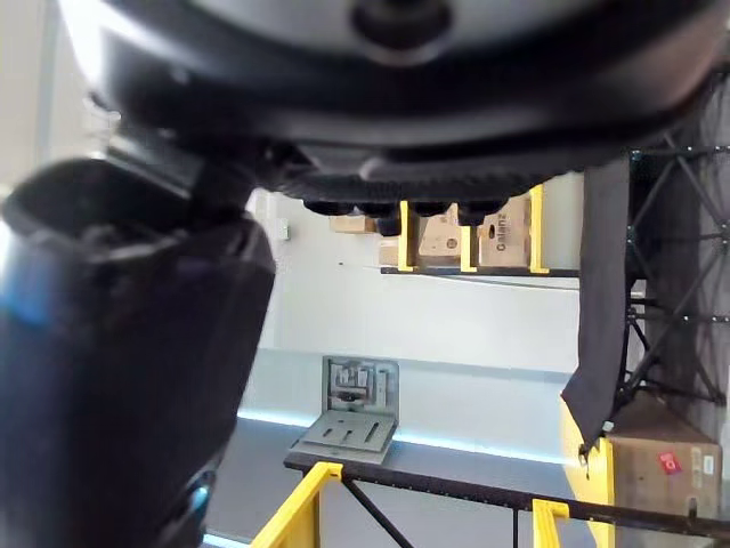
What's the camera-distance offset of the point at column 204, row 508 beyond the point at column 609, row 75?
2.1cm
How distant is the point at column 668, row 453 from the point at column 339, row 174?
179.7cm
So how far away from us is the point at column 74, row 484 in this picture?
4.4cm
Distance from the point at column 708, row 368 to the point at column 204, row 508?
183.0cm
